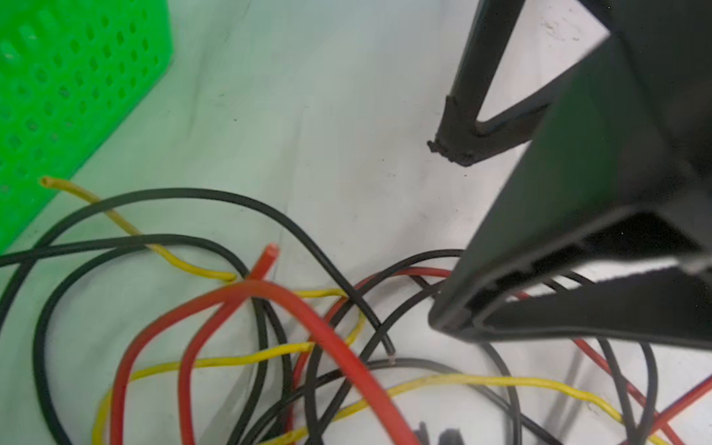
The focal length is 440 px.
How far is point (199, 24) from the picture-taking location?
0.821 feet

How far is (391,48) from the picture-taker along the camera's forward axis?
0.805 ft

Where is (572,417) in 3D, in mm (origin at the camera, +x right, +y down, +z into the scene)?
(83, 69, 159)

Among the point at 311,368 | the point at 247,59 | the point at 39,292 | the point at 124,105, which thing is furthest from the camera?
the point at 247,59

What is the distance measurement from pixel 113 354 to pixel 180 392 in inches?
1.12

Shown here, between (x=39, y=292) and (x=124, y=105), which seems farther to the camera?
(x=124, y=105)

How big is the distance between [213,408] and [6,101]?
110 millimetres

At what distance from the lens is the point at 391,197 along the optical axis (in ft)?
0.666

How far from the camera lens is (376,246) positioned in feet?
0.631

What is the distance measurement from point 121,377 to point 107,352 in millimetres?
13

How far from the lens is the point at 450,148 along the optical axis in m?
0.126

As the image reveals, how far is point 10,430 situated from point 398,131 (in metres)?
0.175

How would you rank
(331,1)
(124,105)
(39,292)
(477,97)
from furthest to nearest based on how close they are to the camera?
(331,1) → (124,105) → (39,292) → (477,97)

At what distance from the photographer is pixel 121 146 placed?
0.215 meters

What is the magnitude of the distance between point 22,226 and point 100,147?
0.042 m

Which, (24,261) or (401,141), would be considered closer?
(24,261)

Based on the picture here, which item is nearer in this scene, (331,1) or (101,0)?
(101,0)

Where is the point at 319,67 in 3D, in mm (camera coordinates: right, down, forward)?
(-17, -77, 238)

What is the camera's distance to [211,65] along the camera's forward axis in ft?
0.780

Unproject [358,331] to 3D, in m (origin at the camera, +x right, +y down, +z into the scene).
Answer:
(0.003, 0.039, 0.175)

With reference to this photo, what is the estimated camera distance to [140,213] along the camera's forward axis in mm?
200

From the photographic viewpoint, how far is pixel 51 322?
181 mm

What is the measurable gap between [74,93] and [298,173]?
0.271 feet
